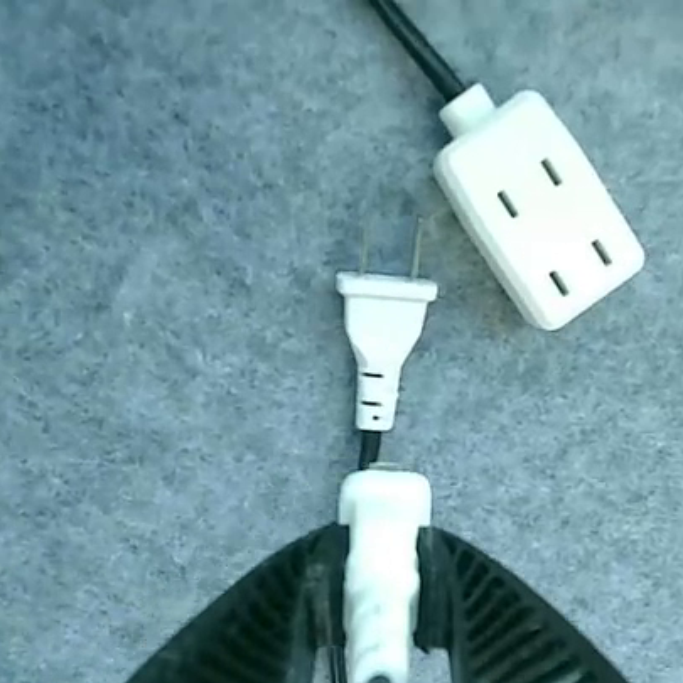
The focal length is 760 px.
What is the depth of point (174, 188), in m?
0.180
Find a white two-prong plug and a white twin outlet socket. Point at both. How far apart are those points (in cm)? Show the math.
White two-prong plug: pixel (387, 322), depth ≈ 18.5 cm
White twin outlet socket: pixel (538, 206), depth ≈ 17.3 cm
Difference across the image ≈ 4.3 cm
Depth difference = 18.5 − 17.3 = 1.2 cm
Total distance = √(difference across the image² + depth difference²) = √(4.3² + 1.2²) = 4.5 cm
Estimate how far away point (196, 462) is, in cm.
19.7
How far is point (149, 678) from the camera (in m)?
0.090
